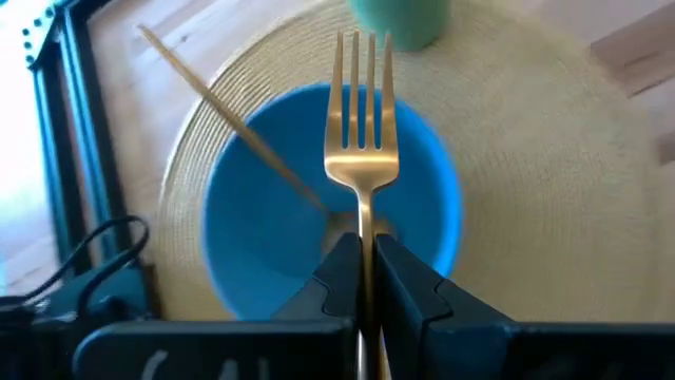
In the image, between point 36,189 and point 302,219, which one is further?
point 36,189

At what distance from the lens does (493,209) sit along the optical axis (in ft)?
0.753

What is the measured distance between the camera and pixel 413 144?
0.659ft

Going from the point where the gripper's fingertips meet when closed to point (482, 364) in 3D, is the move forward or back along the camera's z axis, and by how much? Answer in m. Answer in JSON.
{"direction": "back", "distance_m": 0.069}

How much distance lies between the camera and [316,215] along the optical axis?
0.246m

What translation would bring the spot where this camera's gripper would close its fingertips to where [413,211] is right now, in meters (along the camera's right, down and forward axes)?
(0.038, -0.007, 0.110)

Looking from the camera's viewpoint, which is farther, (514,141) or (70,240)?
(70,240)

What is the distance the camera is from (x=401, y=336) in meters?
0.072

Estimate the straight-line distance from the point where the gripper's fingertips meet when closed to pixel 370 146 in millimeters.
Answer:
37

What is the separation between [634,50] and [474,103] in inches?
4.07

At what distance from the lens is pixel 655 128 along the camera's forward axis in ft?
0.690

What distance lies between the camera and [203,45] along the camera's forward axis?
34.2cm

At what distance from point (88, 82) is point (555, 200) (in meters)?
0.460

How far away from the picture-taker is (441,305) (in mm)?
63

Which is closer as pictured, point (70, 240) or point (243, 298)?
point (243, 298)

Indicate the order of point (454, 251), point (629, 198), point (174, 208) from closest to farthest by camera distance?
point (454, 251) < point (629, 198) < point (174, 208)

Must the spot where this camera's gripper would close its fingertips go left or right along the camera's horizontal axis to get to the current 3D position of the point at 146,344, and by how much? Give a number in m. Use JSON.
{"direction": "left", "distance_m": 0.030}

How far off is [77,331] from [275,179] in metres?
0.188

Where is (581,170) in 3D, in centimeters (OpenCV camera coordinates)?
(15.5, -1.5, 21.7)

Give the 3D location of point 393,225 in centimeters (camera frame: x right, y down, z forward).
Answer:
(3.6, 2.2, 23.1)

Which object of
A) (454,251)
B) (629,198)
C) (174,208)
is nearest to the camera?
(454,251)

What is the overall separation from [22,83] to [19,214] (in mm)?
164

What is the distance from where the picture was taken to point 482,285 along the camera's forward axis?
8.82 inches

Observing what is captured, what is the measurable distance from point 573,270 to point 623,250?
0.099 ft

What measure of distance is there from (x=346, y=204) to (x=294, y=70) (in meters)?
0.134

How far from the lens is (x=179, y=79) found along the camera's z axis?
344 millimetres

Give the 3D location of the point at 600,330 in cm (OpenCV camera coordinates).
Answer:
(2.7, 1.4, 3.5)
